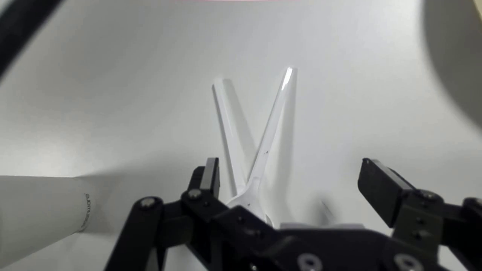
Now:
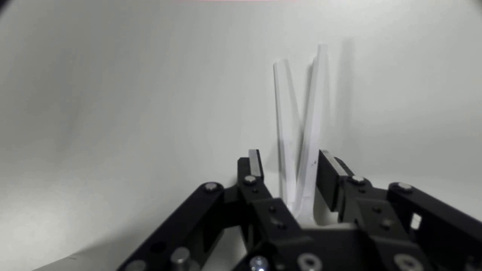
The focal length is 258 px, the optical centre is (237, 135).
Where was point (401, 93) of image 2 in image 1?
[347, 119]
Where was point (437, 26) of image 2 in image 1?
[390, 75]
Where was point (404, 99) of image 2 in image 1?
[349, 125]
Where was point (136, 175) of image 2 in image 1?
[135, 130]
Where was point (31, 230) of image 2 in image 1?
[52, 151]
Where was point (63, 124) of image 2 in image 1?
[94, 78]
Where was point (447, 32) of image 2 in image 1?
[397, 81]
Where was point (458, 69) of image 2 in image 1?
[396, 112]
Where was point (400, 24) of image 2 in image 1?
[362, 66]
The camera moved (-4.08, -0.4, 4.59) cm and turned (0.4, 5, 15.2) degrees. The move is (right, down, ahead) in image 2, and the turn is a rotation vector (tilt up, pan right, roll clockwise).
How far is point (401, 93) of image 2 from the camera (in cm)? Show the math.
Same point in image 1: (347, 119)
Lens distortion: small
Corrected for the turn = (347, 119) rotated by (-0.4, -5, -15.2) degrees = (314, 97)
Parallax in x = 314 − 401 = -87 px
Pixels from centre = 314 − 237 = 77 px
Depth = (focal length × move right − pixels from centre × move ahead) ÷ parallax = (258 × (-4.08) − 77 × 4.59) ÷ (-87) = (-1052.64 − 353.43) ÷ (-87) = -1406.07 ÷ (-87) = 16.2 cm
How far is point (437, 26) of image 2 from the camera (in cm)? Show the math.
Same point in image 1: (390, 75)
Lens distortion: small
Corrected for the turn = (390, 75) rotated by (-0.4, -5, -15.2) degrees = (341, 46)
Parallax in x = 341 − 437 = -96 px
Pixels from centre = 341 − 237 = 104 px
Depth = (focal length × move right − pixels from centre × move ahead) ÷ parallax = (258 × (-4.08) − 104 × 4.59) ÷ (-96) = (-1052.64 − 477.36) ÷ (-96) = -1530 ÷ (-96) = 15.9 cm
